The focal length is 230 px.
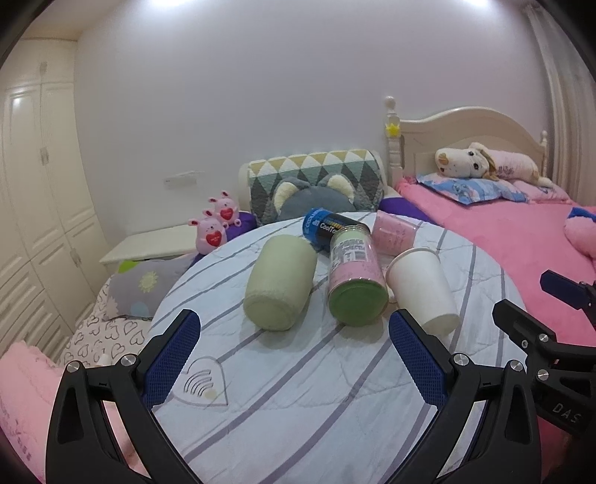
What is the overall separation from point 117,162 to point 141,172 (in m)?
0.246

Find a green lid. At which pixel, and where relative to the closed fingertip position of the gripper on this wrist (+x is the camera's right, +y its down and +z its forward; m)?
[358,303], offset (0.067, 0.025, 0.091)

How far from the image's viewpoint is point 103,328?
0.806 meters

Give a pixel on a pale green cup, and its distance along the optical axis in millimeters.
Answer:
[280,283], 237 millimeters

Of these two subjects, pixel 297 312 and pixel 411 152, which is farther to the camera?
pixel 411 152

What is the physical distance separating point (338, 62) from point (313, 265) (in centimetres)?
119.6

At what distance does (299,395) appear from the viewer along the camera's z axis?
0.169 m

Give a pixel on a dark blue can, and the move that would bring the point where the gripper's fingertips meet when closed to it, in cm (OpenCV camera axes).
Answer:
(327, 227), offset (5.6, -6.2, 22.6)

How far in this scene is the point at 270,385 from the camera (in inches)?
7.18

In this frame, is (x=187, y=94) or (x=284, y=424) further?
(x=187, y=94)

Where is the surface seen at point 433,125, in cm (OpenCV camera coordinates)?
(80.6, -68.2, 100.8)

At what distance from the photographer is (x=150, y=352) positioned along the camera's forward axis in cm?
6.9

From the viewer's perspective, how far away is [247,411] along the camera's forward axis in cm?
15.7

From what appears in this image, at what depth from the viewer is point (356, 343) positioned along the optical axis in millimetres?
215

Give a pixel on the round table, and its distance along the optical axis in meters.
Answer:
[335,409], 0.153 meters

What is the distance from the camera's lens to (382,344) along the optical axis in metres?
0.206

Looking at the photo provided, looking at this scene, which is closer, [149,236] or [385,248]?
[385,248]

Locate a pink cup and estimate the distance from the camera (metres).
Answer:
[395, 232], 0.317 metres

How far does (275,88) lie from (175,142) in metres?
0.666

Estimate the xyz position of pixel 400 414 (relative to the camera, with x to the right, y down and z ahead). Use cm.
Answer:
(8.8, 13.9, 13.4)

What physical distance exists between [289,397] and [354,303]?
0.367ft

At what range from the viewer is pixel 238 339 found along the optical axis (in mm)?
238
